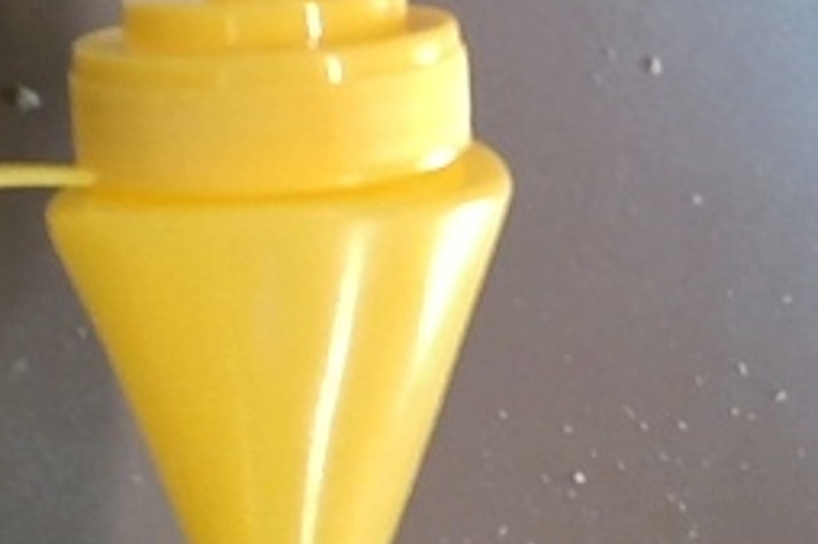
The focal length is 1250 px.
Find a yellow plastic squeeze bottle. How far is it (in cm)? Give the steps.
Pixel: (281, 233)
Opposite edges: (79, 290), (445, 380)
Size in pixels = √((445 − 79)² + (380 − 290)²) = 377 px
Real size ≈ 3.7 cm
Depth = focal length × real size ÷ size in pixels = 1250 × 3.7 ÷ 377 = 12.3 cm
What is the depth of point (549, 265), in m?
0.273
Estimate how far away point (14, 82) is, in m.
0.190
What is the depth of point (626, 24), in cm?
25.3
